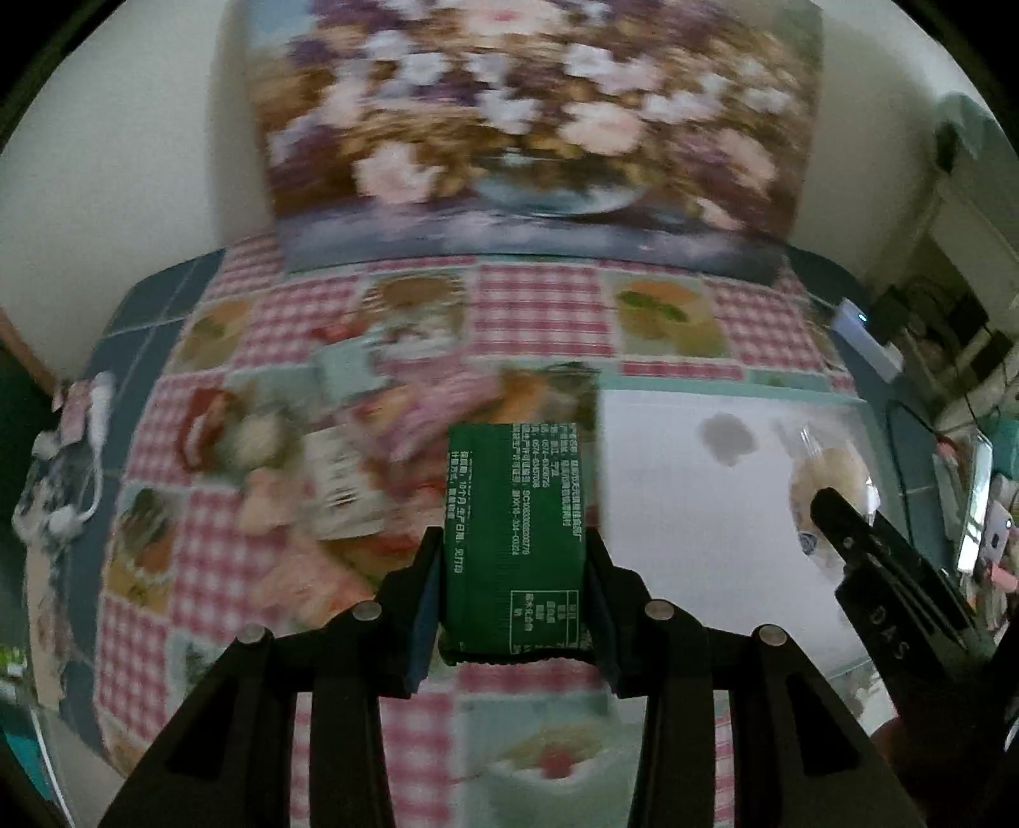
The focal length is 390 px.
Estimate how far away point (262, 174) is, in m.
0.355
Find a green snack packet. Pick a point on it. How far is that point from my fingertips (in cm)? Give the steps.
Where the fingertips would meet: at (507, 539), depth ~ 13.1 cm
Green snack packet: at (510, 485), depth ~ 11.0 cm
Ahead = object depth - fingertip depth = 11.0 - 13.1 = -2.1 cm
Right of the fingertips ~ 0.1 cm
Down from the fingertips ~ -2.1 cm
Total distance = sqrt(ahead**2 + right**2 + down**2) = sqrt((-2.1)**2 + 0.1**2 + (-2.1)**2) = 3.0 cm
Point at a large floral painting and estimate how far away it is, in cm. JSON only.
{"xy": [529, 128], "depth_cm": 27.6}
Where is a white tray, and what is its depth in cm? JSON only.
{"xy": [688, 535], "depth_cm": 24.1}
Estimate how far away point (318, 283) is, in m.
0.368
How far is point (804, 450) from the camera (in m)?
0.268
